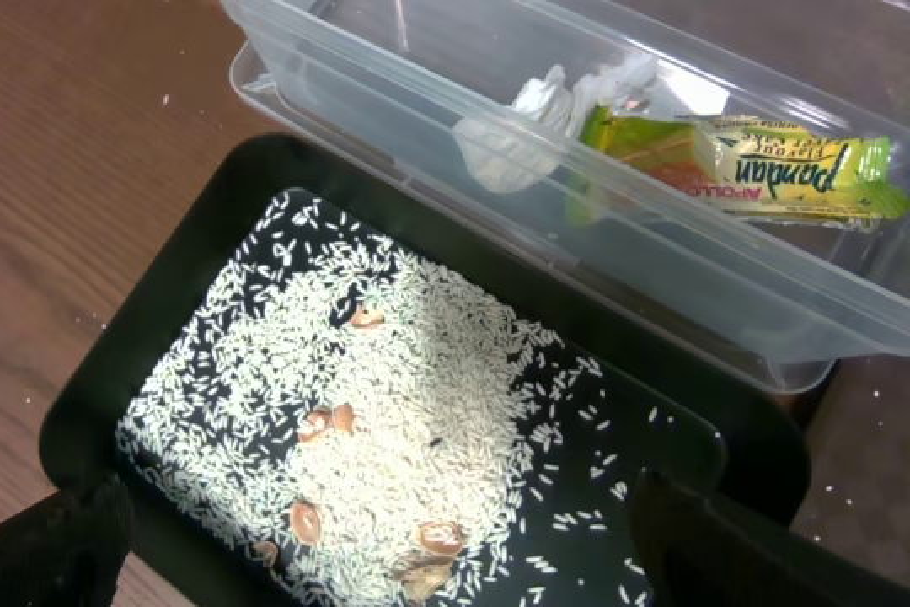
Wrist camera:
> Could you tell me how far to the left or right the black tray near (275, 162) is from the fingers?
4.9 cm left
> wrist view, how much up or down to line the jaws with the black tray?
1.6 cm up
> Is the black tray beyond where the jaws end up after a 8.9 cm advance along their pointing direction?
yes
